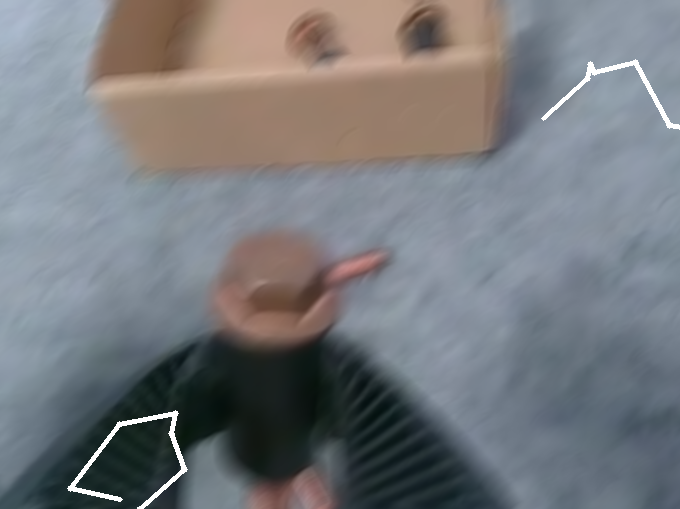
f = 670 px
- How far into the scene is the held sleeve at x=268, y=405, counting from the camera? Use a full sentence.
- The image puts the held sleeve at x=268, y=405 at a depth of 116 millimetres.
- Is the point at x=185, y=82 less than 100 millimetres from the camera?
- no
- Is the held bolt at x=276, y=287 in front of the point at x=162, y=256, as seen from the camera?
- yes
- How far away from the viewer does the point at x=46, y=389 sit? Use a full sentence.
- From the lens, the point at x=46, y=389 is about 313 millimetres away.
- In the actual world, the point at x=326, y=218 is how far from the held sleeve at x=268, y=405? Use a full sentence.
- Between the point at x=326, y=218 and the held sleeve at x=268, y=405, the distance is 221 millimetres.
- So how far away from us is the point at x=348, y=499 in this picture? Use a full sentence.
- Along the camera's viewing axis, the point at x=348, y=499 is 91 millimetres out.
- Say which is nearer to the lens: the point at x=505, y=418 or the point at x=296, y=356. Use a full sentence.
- When the point at x=505, y=418 and the point at x=296, y=356 are compared by distance to the camera, the closer is the point at x=296, y=356.
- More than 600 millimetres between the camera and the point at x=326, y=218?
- no
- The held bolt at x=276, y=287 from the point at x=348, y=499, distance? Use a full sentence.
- The actual distance between the held bolt at x=276, y=287 and the point at x=348, y=499 is close to 33 millimetres.
